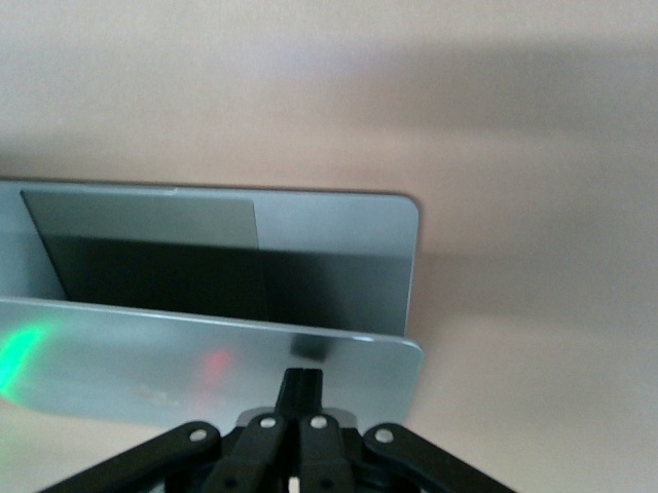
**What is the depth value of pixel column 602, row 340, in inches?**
In this image, the depth of pixel column 602, row 340 is roughly 9.1 inches.

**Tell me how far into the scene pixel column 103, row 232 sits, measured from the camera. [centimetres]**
Along the camera's viewing axis, pixel column 103, row 232 is 22.8 centimetres out.

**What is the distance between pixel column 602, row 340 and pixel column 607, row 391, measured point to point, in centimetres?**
Taking depth into account, pixel column 602, row 340 and pixel column 607, row 391 are 4.5 centimetres apart.

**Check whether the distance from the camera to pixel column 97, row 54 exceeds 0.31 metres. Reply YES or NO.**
NO

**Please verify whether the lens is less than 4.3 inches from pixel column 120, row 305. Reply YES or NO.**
NO

